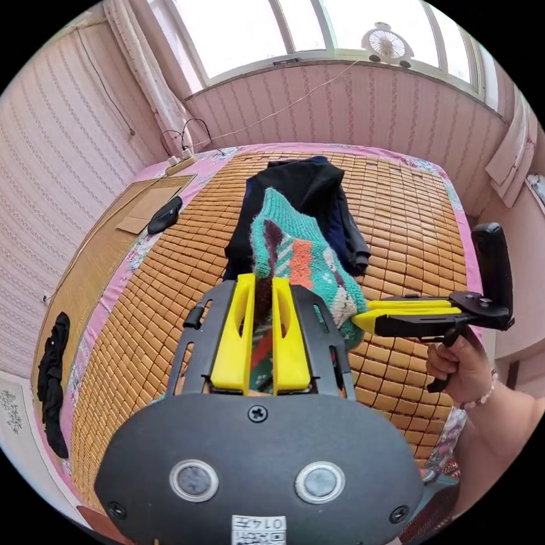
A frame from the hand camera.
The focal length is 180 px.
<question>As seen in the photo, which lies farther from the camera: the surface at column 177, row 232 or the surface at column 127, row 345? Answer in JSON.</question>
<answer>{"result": "surface at column 177, row 232"}</answer>
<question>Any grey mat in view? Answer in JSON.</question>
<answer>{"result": false}</answer>
